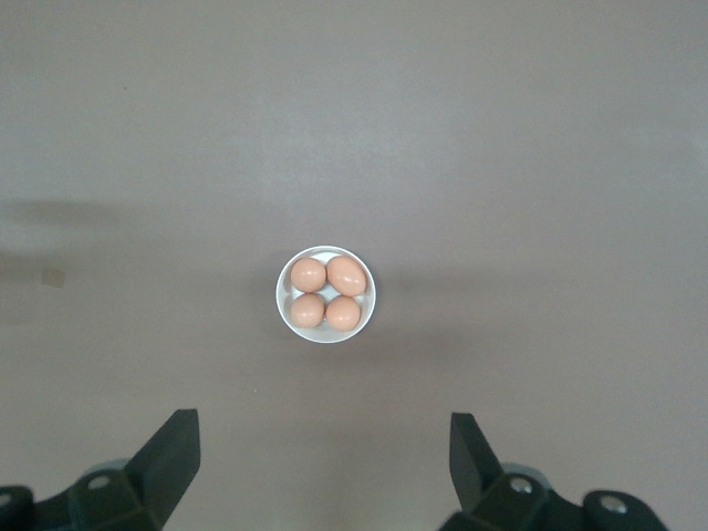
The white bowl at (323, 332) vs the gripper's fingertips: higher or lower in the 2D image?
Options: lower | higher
higher

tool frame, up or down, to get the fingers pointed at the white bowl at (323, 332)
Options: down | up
down

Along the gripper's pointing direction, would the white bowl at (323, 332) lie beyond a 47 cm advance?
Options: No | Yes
No

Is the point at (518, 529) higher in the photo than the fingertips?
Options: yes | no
no

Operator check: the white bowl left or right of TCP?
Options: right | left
left

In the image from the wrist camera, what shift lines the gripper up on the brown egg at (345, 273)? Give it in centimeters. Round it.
Right: 0 cm, then up: 1 cm.

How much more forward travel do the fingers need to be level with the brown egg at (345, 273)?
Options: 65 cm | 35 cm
35 cm

